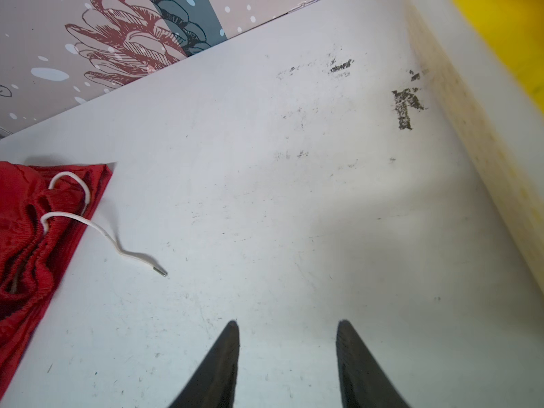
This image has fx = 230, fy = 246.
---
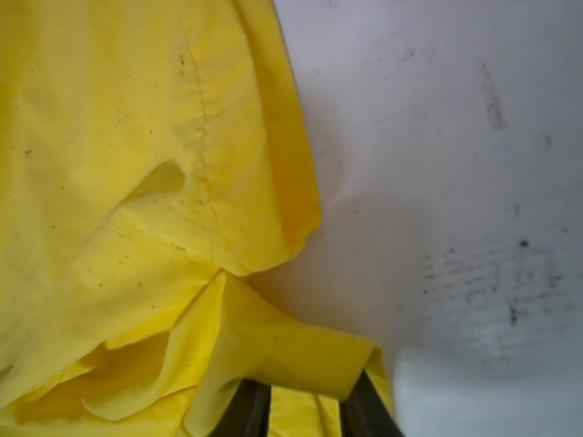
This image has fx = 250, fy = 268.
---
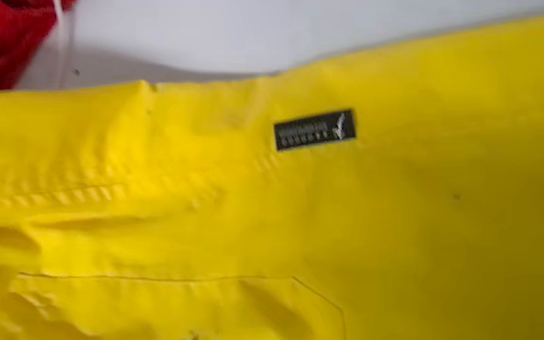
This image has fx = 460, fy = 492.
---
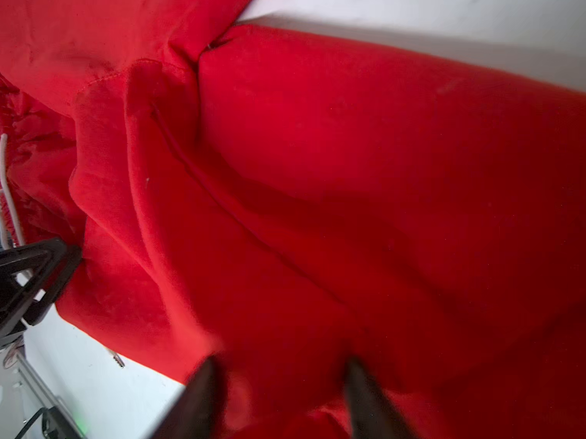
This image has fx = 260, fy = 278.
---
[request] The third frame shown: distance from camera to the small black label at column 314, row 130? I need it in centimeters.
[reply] 24.1 centimeters.
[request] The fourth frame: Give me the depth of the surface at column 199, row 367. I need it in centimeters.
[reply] 8.0 centimeters.
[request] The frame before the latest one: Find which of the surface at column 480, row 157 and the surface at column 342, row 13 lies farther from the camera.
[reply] The surface at column 342, row 13.
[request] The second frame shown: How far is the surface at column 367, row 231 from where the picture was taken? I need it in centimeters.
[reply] 9.7 centimeters.
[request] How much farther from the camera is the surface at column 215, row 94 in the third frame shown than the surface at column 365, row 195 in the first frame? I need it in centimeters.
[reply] 5.2 centimeters.
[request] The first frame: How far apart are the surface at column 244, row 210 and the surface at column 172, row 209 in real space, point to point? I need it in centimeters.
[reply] 9.5 centimeters.
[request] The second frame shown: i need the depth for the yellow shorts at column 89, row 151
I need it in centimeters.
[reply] 14.1 centimeters.
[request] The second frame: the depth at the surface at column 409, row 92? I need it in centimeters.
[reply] 8.5 centimeters.
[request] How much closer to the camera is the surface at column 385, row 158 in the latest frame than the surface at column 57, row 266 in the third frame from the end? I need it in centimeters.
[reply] 4.9 centimeters.
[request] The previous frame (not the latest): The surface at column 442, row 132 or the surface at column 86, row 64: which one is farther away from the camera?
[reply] The surface at column 86, row 64.
